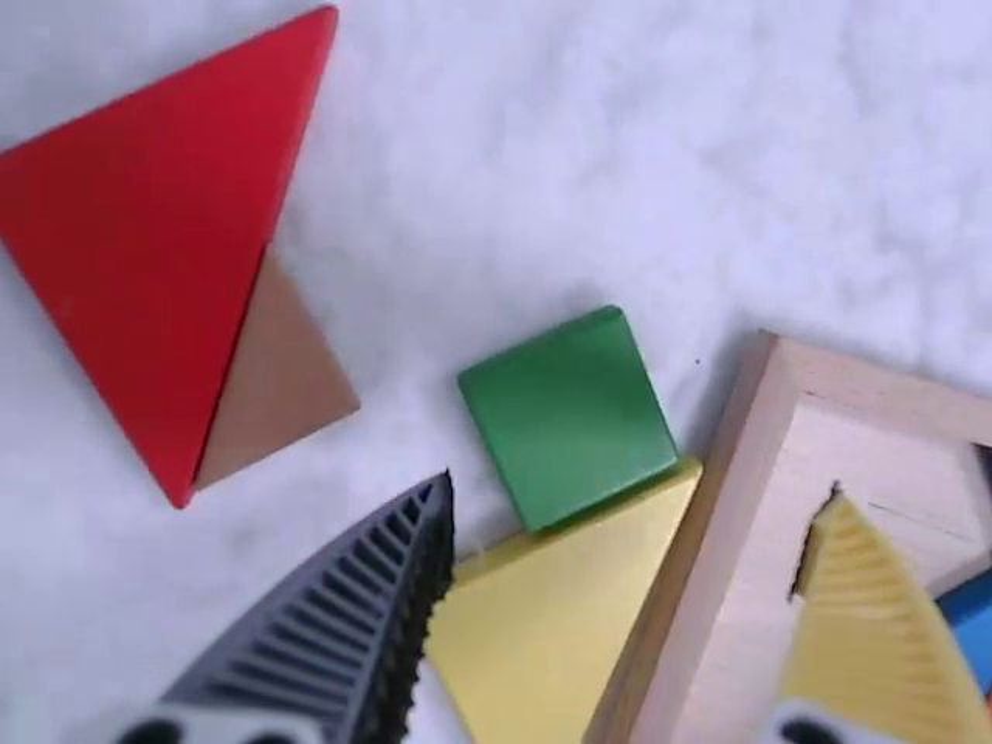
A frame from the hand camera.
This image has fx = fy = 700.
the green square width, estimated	1.3 inches.
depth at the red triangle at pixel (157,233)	4.7 inches.
